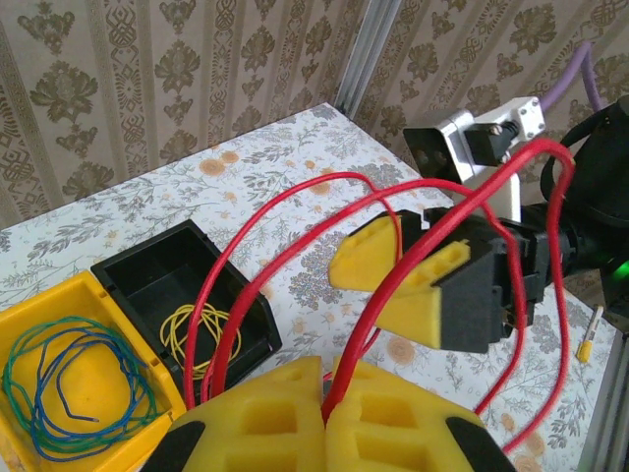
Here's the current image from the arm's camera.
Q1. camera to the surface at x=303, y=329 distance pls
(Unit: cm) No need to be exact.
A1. Somewhere near 49 cm.

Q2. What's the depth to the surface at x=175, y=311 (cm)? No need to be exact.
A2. I'd say 44 cm.

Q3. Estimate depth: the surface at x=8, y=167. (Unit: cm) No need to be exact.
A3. Approximately 42 cm.

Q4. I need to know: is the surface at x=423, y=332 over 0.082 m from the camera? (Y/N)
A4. Y

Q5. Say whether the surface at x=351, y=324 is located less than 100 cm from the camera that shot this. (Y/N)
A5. Y

